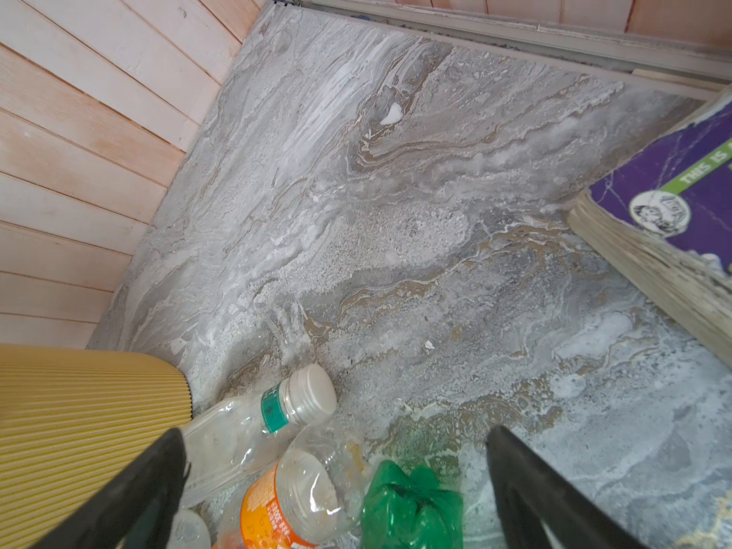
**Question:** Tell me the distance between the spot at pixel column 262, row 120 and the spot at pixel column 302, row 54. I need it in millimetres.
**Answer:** About 90 mm, straight-line.

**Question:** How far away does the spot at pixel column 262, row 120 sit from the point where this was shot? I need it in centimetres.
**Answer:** Close to 38.7 cm.

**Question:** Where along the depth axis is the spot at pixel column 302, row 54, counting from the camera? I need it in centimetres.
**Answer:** 37.2 cm or so.

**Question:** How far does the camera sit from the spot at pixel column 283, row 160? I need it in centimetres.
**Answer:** I'd estimate 35.2 cm.

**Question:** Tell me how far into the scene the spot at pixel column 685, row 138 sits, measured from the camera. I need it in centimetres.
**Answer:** It's roughly 16.5 cm from the lens.

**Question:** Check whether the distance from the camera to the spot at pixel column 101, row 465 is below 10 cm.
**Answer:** Nope

